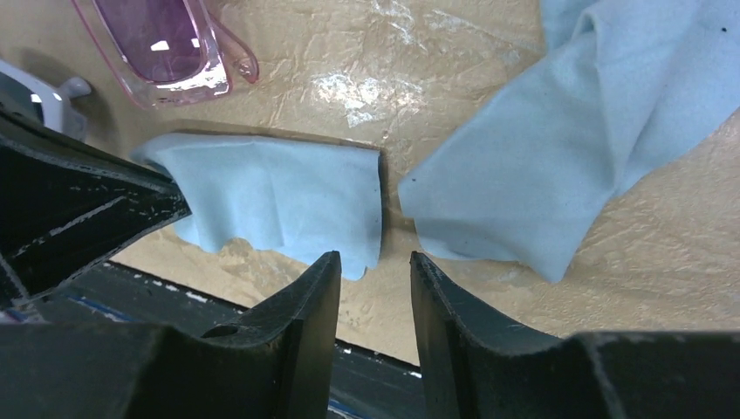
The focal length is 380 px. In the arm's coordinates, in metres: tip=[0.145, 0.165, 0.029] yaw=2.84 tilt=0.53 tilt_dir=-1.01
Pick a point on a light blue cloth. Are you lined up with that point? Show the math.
Light blue cloth: pixel (284, 194)
Where the gripper would land: (396, 247)
Offset right in the picture ≈ -0.054 m
Offset up in the picture ≈ 0.019 m
Picture right, in the arm's axes = (cos(yaw), sin(yaw)) = (cos(2.84), sin(2.84)) = (-0.955, 0.297)
Picture up, in the arm's axes = (-sin(yaw), cos(yaw)) = (-0.297, -0.955)
Move = offset right × picture right + offset up × picture up = -0.054 × (-0.955, 0.297) + 0.019 × (-0.297, -0.955) = (0.046, -0.034) m
New position = tip + move = (0.145, 0.165) + (0.046, -0.034) = (0.191, 0.131) m
Length of the move = √(0.046² + (-0.034)²) = 0.057 m
Lined up (within 0.02 m)? 0.057 ≥ 0.02, so no
